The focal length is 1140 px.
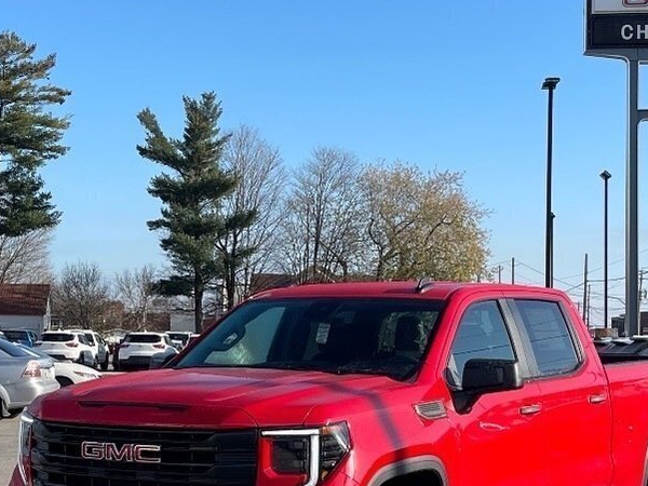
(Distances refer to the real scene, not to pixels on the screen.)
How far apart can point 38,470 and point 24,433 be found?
285 mm

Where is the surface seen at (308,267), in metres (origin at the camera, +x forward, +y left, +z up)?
(52.56, 0.72, -1.12)

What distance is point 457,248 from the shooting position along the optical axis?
176ft

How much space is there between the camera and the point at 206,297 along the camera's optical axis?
56421mm

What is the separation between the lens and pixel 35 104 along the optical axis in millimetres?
57658

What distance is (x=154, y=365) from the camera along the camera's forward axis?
7.07 m

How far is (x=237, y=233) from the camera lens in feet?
181

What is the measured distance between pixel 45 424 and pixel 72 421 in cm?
24

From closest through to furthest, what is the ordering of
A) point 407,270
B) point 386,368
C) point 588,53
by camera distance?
point 386,368
point 588,53
point 407,270

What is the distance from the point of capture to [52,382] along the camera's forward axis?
20.2 m

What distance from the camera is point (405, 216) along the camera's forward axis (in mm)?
52984

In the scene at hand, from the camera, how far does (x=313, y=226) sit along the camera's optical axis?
5294 centimetres

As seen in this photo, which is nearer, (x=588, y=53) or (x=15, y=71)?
(x=588, y=53)

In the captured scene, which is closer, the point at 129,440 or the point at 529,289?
the point at 129,440

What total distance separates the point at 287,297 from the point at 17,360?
13.8 metres

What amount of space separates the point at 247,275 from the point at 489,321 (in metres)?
48.7

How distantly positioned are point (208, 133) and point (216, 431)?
51.2 m

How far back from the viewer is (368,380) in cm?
579

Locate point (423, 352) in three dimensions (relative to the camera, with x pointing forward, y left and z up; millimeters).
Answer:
(6129, -536, -588)

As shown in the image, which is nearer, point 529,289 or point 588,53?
point 529,289

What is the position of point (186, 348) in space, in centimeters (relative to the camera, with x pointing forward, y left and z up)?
(697, 84, -65)

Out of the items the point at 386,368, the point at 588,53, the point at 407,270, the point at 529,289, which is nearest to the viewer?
the point at 386,368

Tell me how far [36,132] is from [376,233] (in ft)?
59.6
